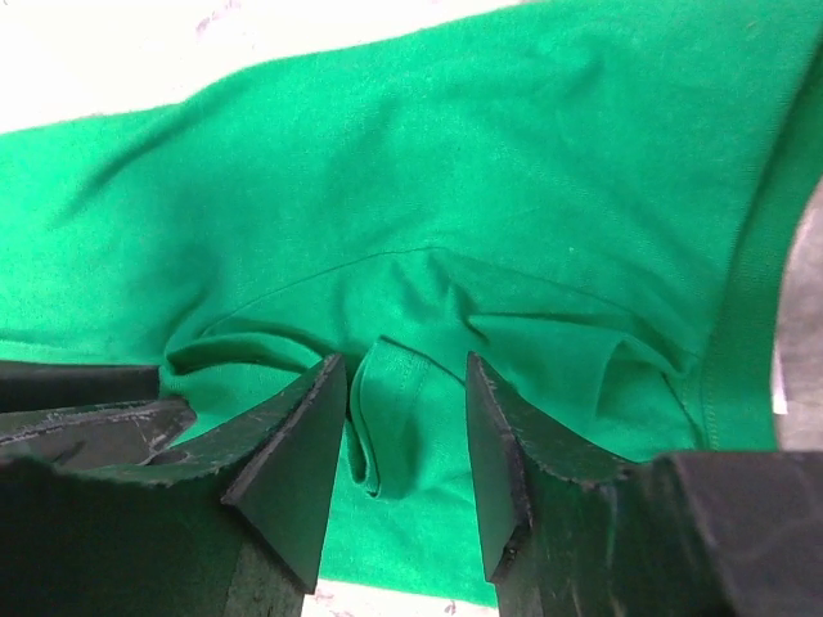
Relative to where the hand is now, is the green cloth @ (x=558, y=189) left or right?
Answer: right
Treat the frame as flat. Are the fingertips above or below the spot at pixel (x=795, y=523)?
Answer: above
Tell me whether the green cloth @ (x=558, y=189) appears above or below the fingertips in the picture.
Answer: above
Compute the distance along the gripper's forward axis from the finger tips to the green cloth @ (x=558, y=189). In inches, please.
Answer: approximately 1.9 inches
